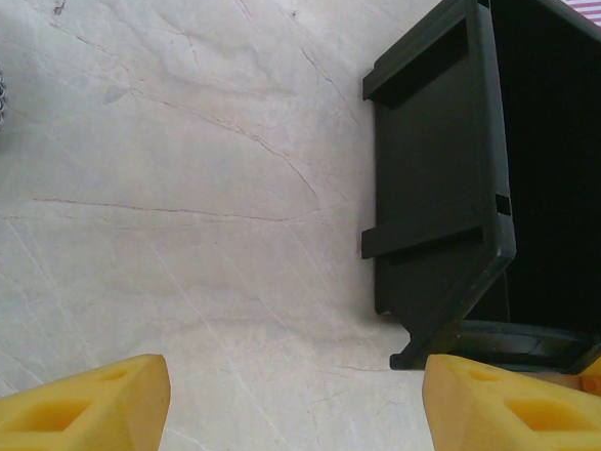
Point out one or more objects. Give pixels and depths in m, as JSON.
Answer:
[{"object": "black bin", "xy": [442, 182], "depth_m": 0.169}]

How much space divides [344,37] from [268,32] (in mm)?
51

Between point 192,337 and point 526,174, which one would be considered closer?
point 192,337

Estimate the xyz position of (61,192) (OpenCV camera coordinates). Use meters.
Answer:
(-0.087, -0.012, 0.144)

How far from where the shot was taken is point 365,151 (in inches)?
8.68

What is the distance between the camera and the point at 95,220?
0.147 meters

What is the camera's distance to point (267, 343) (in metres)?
0.167

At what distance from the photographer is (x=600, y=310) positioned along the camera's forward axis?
0.653 feet

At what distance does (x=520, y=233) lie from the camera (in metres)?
0.244

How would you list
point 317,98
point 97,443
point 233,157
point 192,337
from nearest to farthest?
point 97,443 → point 192,337 → point 233,157 → point 317,98

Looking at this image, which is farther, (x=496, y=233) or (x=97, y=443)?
(x=496, y=233)

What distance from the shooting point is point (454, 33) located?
6.73 inches

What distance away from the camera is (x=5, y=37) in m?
0.147

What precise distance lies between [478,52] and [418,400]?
0.521 ft

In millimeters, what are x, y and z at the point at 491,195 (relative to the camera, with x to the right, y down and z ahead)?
(65, -10, 137)

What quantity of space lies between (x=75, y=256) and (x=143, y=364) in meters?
0.078

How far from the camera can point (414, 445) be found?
190 millimetres

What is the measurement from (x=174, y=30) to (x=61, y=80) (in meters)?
0.056
